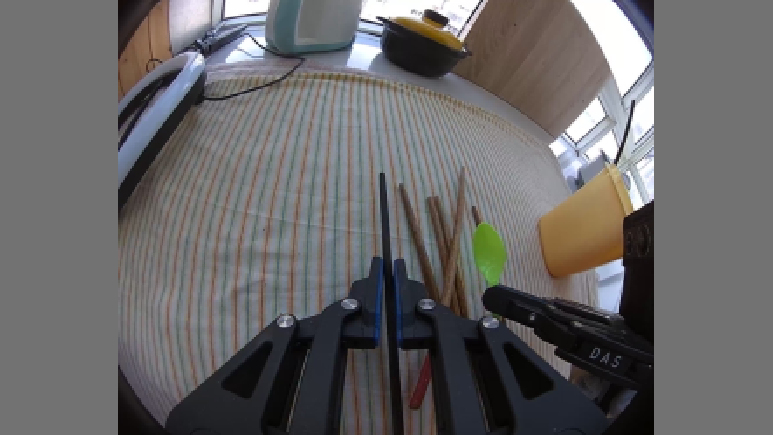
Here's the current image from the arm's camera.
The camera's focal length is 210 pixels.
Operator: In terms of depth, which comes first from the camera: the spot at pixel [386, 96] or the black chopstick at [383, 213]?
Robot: The closer one is the black chopstick at [383, 213].
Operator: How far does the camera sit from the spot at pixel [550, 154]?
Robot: Maybe 38.9 cm.
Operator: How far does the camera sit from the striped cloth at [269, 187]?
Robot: Estimated at 13.1 cm.
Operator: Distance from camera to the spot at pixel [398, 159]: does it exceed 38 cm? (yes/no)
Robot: No
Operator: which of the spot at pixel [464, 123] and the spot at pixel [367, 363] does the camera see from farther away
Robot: The spot at pixel [464, 123] is further away.
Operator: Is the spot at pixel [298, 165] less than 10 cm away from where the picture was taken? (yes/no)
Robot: No
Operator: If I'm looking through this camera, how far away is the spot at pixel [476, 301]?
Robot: 15.0 cm or so.
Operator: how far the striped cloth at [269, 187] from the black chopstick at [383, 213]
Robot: My estimate is 8.6 cm.
